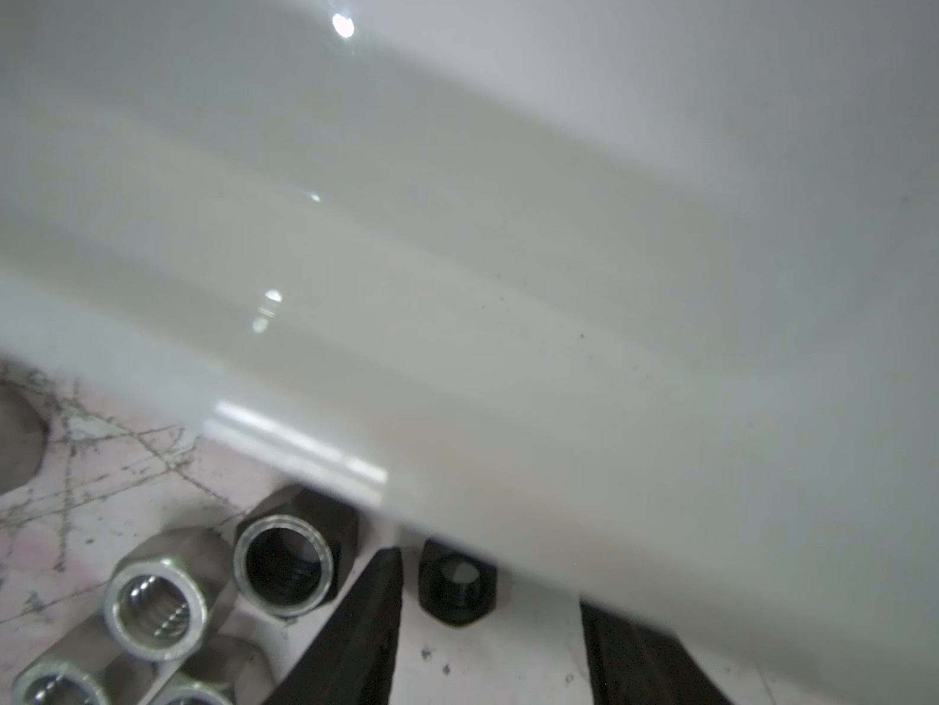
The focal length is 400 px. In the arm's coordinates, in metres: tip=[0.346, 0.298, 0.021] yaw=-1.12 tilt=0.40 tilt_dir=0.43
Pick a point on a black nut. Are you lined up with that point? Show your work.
Black nut: at (455, 577)
Going straight down, the gripper lands at: (490, 571)
Gap right in the image ≈ -0.008 m
Gap up in the image ≈ -0.003 m
Image right, in the arm's axes = (cos(yaw), sin(yaw)) = (cos(-1.12), sin(-1.12)) = (0.436, -0.900)
Image up, in the arm's axes = (-sin(yaw), cos(yaw)) = (0.900, 0.436)
Move = gap right × image right + gap up × image up = -0.008 × (0.436, -0.900) + (-0.003) × (0.900, 0.436) = (-0.006, 0.006) m
Goal = tip + move = (0.346, 0.298) + (-0.006, 0.006) = (0.340, 0.304) m
Length of the move = √((-0.006)² + 0.006²) = 0.008 m
Lined up (within 0.02 m)? 0.008 < 0.02, so yes
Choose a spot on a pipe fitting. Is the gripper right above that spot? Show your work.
Pipe fitting: at (84, 671)
Going straight down, the gripper lands at: (490, 571)
Gap right in the image ≈ -0.093 m
Gap up in the image ≈ -0.020 m
Image right, in the arm's axes = (cos(yaw), sin(yaw)) = (cos(-1.12), sin(-1.12)) = (0.436, -0.900)
Image up, in the arm's axes = (-sin(yaw), cos(yaw)) = (0.900, 0.436)
Move = gap right × image right + gap up × image up = -0.093 × (0.436, -0.900) + (-0.020) × (0.900, 0.436) = (-0.059, 0.075) m
Goal = tip + move = (0.346, 0.298) + (-0.059, 0.075) = (0.287, 0.373) m
Length of the move = √((-0.059)² + 0.075²) = 0.095 m
Lined up (within 0.02 m)? 0.095 ≥ 0.02, so no
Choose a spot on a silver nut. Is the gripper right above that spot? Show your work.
Silver nut: at (163, 607)
Going straight down, the gripper lands at: (490, 571)
Gap right in the image ≈ -0.078 m
Gap up in the image ≈ -0.009 m
Image right, in the arm's axes = (cos(yaw), sin(yaw)) = (cos(-1.12), sin(-1.12)) = (0.436, -0.900)
Image up, in the arm's axes = (-sin(yaw), cos(yaw)) = (0.900, 0.436)
Move = gap right × image right + gap up × image up = -0.078 × (0.436, -0.900) + (-0.009) × (0.900, 0.436) = (-0.042, 0.066) m
Goal = tip + move = (0.346, 0.298) + (-0.042, 0.066) = (0.304, 0.364) m
Length of the move = √((-0.042)² + 0.066²) = 0.078 m
Lined up (within 0.02 m)? 0.078 ≥ 0.02, so no
